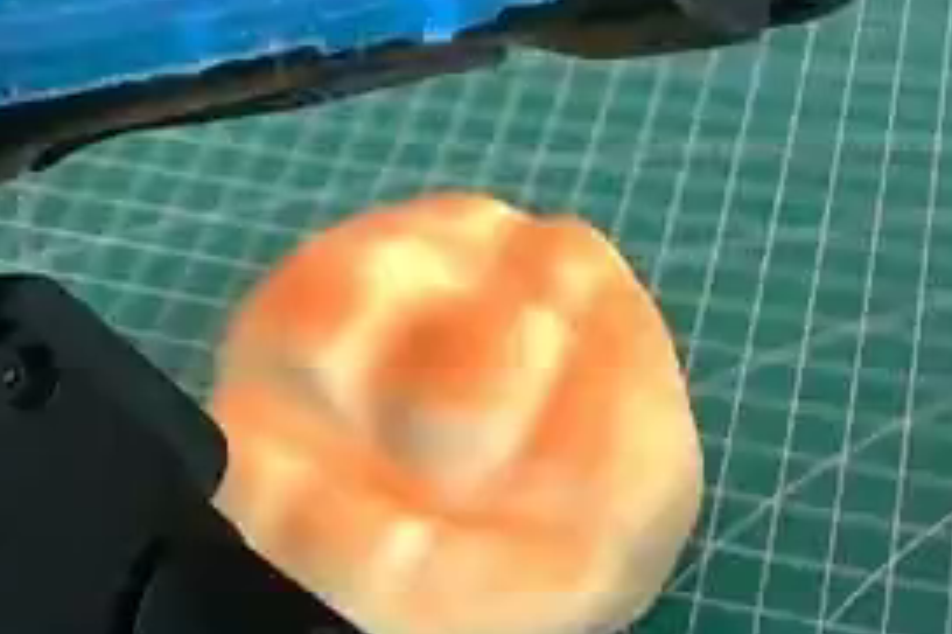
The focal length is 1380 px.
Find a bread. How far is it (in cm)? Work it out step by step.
Pixel: (449, 394)
Endpoints: (290, 252), (646, 608)
Span in the image = √((646 − 290)² + (608 − 252)²) = 503 px
Real span ≈ 7.5 cm
Distance = focal length × real span / span in the image = 1380 × 7.5 / 503 = 20.6 cm
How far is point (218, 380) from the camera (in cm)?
20.1
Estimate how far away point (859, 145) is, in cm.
27.5
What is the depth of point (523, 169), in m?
0.274
